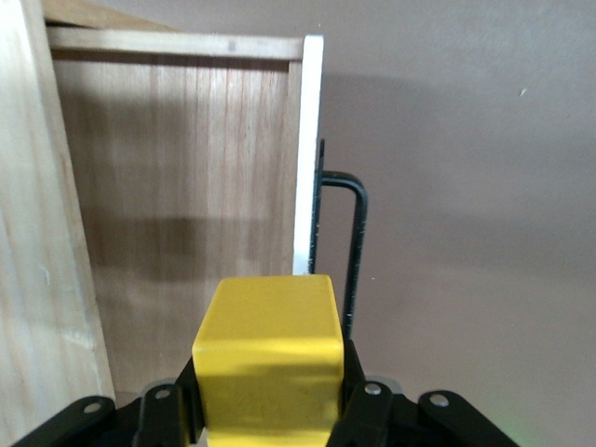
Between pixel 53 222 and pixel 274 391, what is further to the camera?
pixel 53 222

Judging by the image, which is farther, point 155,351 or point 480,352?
point 480,352

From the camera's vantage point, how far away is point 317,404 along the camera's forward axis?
0.390 ft

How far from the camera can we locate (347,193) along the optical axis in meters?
0.381

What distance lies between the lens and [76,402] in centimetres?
10.6

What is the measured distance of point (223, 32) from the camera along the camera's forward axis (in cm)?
33.4

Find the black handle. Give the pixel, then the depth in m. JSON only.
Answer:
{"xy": [352, 244], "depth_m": 0.238}

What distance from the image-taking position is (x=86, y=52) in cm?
23.1

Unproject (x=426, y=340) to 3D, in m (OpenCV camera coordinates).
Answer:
(0.155, 0.142, 0.441)

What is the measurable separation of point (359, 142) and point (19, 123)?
0.273 meters

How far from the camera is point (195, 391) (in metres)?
0.122

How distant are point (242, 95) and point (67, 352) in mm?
199

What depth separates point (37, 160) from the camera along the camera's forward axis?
17.8cm

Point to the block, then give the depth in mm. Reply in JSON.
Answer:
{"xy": [269, 363], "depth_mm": 114}

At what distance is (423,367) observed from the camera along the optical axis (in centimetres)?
45.7

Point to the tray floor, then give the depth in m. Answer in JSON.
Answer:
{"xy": [185, 214], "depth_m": 0.271}

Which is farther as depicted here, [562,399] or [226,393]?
[562,399]

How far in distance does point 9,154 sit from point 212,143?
0.368ft

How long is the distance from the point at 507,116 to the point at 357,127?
5.54 inches

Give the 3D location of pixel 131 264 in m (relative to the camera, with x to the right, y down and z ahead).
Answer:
(-0.137, 0.032, 0.293)
